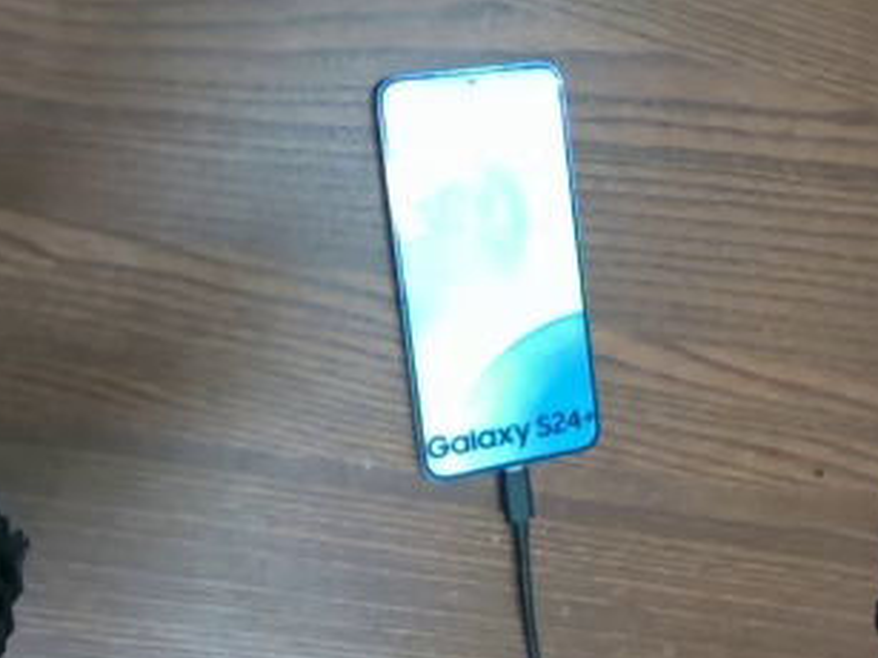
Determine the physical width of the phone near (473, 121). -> About 7.5 centimetres.
